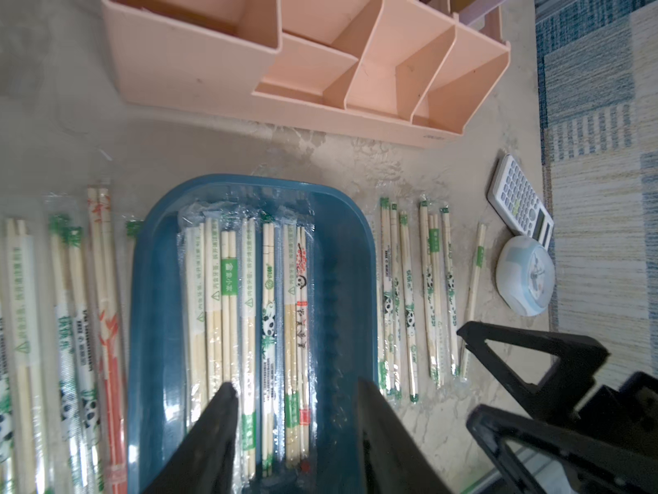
The camera is separated from the point at (266, 280) by 226mm.
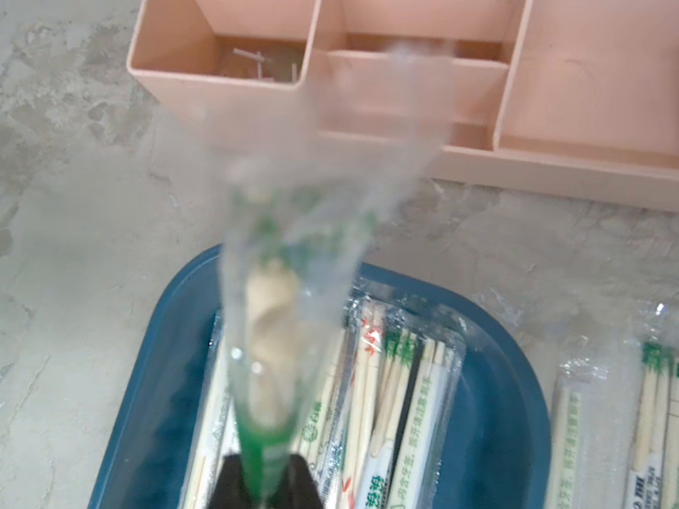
The camera is separated from the point at (107, 229) by 298mm.
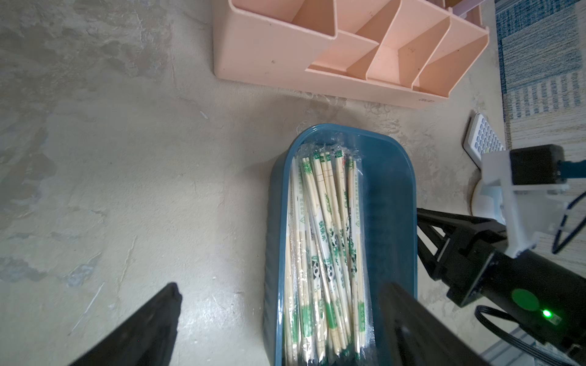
The camera is separated from the paired disposable chopsticks @ (326, 240) by 229mm.
